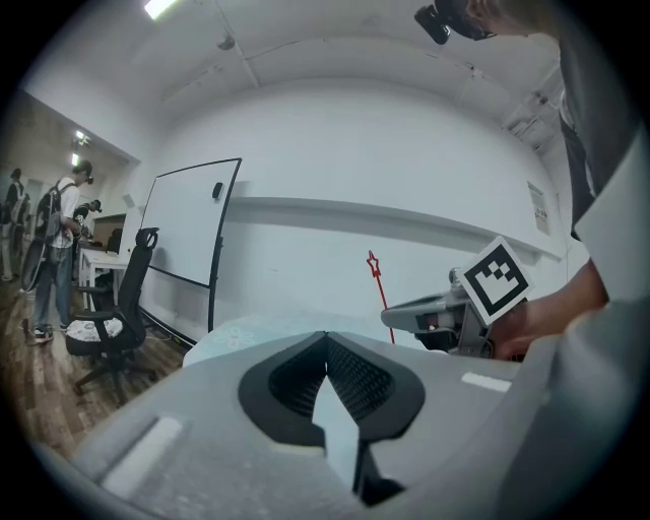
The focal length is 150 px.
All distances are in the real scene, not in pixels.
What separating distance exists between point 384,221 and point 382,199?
19.8cm

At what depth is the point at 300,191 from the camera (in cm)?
100.0

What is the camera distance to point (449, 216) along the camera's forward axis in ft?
2.924

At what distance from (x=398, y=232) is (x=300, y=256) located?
2.484 feet

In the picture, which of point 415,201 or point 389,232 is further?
point 389,232

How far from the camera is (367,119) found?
1.025 meters

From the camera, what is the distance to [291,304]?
1089 mm

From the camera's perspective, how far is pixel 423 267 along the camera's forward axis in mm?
1037

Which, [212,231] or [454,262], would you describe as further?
[454,262]

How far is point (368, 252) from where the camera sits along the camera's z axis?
108.1 cm

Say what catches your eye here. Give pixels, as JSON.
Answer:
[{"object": "star stick", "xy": [375, 271]}]

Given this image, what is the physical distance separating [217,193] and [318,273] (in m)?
0.901

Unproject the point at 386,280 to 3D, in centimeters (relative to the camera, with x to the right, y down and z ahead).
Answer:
(43.3, 16.4, 105.2)

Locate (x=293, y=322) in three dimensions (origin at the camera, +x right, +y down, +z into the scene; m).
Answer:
(-0.174, 0.341, 0.765)

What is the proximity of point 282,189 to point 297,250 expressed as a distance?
45.4 centimetres

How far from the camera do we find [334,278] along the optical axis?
42.61 inches

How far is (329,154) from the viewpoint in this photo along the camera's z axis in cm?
101.2
